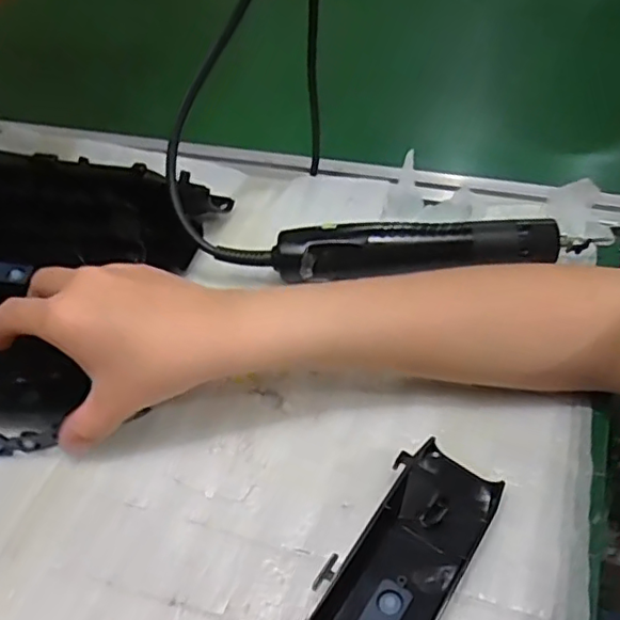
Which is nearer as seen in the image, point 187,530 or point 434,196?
point 187,530

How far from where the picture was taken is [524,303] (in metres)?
0.333

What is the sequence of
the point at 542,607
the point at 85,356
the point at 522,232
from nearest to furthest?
the point at 542,607 < the point at 85,356 < the point at 522,232

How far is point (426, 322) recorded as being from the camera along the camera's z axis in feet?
1.100

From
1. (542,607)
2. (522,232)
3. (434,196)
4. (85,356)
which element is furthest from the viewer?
(434,196)

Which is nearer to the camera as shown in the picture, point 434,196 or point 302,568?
point 302,568

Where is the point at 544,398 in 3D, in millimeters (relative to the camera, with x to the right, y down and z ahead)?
(142, 54, 367)

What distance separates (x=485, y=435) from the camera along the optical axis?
0.351 m

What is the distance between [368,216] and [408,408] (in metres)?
0.189

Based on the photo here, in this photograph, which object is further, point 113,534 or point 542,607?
point 113,534

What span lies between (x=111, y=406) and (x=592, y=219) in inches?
14.93

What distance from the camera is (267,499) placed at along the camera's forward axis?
13.44 inches

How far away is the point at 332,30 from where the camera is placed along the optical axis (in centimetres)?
126.0

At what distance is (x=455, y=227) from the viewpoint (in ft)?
1.439

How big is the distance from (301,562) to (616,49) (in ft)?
3.597

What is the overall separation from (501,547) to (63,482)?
0.245 meters

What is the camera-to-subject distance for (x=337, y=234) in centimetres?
43.8

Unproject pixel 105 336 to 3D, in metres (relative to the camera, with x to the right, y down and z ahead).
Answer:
(-0.101, 0.014, 0.319)

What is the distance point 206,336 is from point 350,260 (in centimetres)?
14.5

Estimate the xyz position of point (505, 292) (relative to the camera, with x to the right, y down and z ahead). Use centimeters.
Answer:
(10.8, -0.9, 34.0)

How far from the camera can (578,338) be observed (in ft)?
1.070

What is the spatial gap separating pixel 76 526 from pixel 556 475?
26.6cm

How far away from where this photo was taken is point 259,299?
33.7 cm
